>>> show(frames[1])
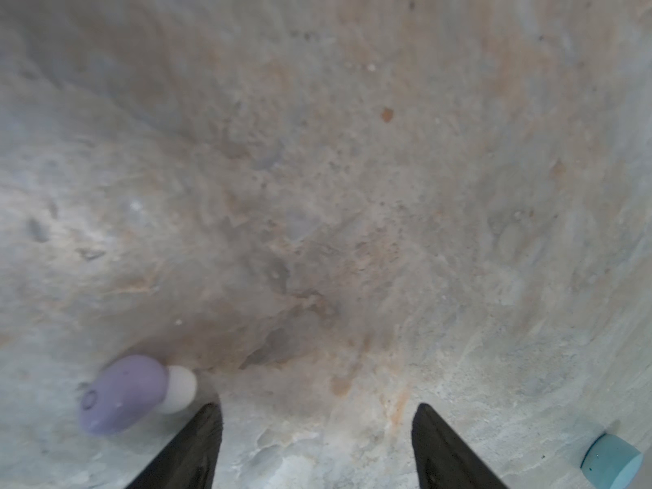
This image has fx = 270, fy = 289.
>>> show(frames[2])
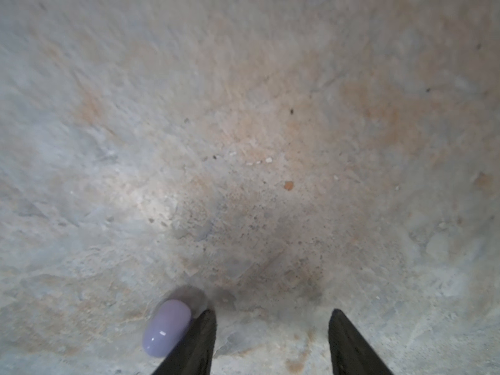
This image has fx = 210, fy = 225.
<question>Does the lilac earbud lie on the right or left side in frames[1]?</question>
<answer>left</answer>
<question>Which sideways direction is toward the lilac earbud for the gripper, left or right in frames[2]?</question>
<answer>left</answer>
